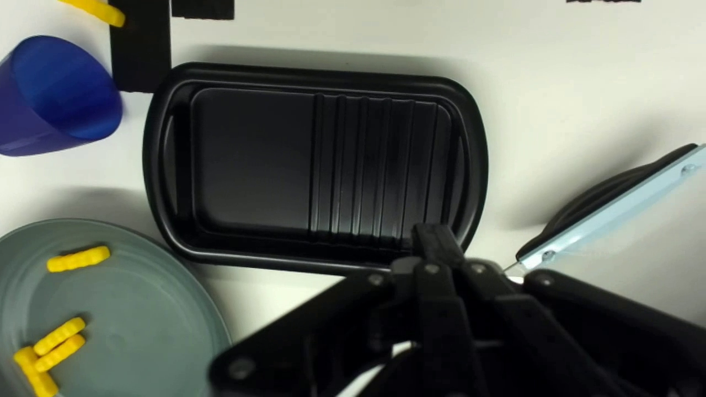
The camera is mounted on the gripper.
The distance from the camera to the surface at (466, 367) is eight centimetres.
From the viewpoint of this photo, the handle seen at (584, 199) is thirty centimetres away.
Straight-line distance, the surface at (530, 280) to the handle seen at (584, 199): twenty-one centimetres.
